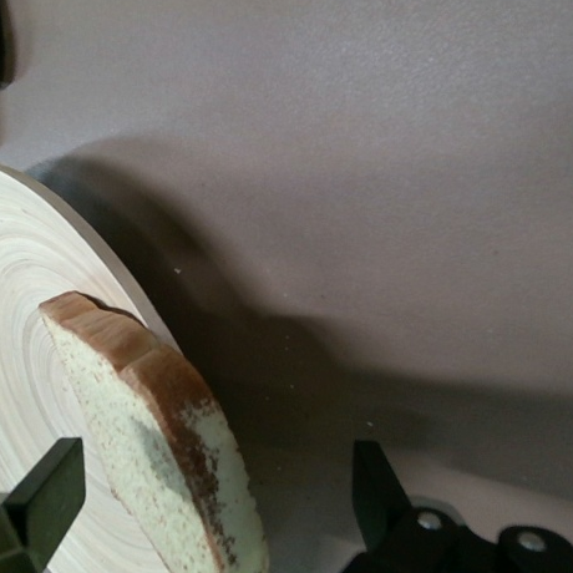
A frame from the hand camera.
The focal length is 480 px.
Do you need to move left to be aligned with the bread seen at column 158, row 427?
yes
